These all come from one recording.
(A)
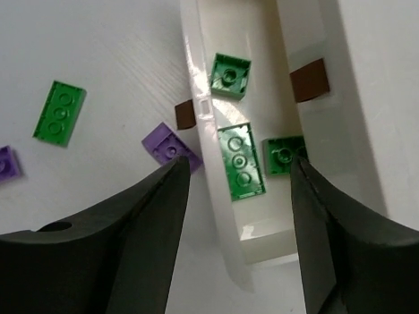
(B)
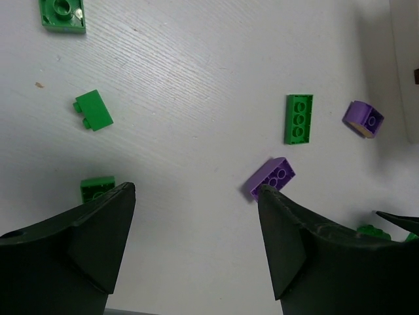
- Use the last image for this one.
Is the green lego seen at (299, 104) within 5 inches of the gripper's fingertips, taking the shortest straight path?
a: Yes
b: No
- b
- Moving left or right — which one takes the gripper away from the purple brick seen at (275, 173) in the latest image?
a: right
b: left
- b
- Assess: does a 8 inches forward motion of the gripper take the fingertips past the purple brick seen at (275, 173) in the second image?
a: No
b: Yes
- b
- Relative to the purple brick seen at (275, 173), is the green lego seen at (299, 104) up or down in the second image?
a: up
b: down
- a
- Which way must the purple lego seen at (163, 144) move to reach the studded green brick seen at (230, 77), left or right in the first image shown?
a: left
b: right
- b
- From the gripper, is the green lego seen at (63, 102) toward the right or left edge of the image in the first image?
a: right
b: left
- b
